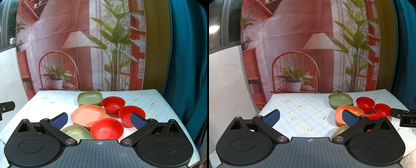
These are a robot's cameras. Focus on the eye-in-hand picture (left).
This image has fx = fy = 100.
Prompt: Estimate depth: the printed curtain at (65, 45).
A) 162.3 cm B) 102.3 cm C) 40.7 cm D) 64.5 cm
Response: D

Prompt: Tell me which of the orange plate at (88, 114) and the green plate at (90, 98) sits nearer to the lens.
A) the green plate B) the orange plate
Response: B

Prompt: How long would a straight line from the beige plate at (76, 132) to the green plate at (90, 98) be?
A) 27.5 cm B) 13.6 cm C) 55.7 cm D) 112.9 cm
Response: A

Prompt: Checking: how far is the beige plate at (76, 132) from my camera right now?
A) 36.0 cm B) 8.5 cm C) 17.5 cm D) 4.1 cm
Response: A

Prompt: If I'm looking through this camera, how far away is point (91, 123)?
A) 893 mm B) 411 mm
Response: B

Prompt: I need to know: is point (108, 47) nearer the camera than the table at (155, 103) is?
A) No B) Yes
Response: A

